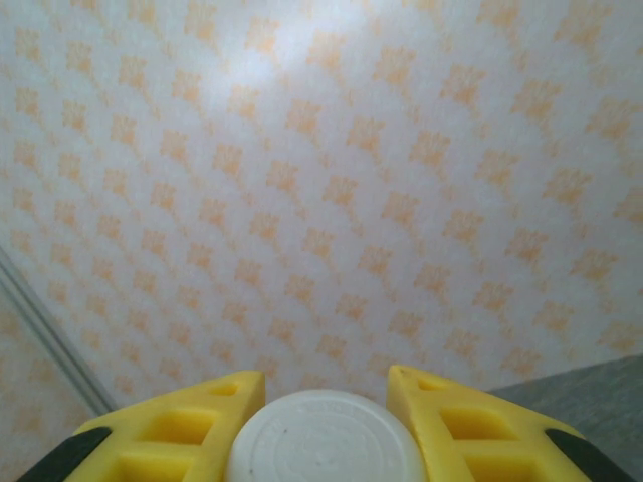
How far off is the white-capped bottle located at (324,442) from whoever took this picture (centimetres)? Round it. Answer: approx. 6 cm
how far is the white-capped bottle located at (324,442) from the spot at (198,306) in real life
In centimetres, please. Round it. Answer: approx. 72 cm
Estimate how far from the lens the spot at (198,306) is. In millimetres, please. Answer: approx. 740 mm
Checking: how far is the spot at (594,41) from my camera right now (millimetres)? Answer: approx. 461 mm
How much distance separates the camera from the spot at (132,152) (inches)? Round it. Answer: approx. 26 in
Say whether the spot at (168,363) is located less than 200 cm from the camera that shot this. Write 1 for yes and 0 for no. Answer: 1
